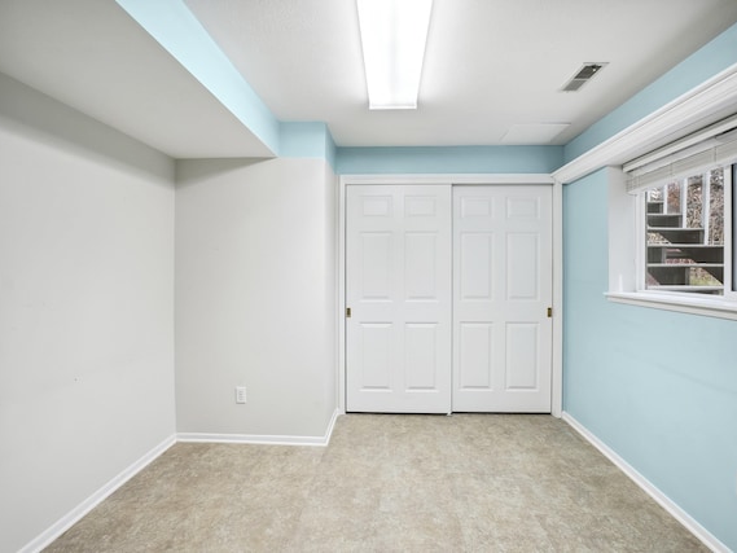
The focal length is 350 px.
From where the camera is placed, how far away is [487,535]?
1.69 meters

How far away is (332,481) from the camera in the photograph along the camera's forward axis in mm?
2138

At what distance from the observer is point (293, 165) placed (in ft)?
8.57

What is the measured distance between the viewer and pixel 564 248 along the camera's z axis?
3.04m

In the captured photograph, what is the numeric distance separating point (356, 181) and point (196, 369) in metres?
2.02

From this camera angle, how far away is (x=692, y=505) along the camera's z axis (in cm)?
171

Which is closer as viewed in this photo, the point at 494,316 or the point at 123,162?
the point at 123,162

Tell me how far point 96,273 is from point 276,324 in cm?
113

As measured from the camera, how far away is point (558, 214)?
9.93 feet

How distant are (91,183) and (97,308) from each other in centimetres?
70

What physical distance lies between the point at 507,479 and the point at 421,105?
8.10ft

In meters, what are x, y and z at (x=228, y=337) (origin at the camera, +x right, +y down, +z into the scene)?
(-1.06, 0.46, 2.65)

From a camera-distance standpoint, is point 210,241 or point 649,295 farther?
point 210,241

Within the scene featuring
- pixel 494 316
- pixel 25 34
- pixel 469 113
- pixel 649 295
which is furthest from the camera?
pixel 494 316

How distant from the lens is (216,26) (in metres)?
1.57

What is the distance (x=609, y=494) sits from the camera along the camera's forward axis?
198 centimetres

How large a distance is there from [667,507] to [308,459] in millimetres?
2110

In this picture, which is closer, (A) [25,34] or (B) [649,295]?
(A) [25,34]

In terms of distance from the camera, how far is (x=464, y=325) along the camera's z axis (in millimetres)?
3132

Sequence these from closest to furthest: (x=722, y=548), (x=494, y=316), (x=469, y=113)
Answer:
(x=722, y=548)
(x=469, y=113)
(x=494, y=316)

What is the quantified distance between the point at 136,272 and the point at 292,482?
167 cm

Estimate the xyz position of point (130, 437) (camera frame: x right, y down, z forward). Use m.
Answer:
(-1.52, 1.02, 2.23)

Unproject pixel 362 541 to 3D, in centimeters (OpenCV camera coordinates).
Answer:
(-3, 127, 165)
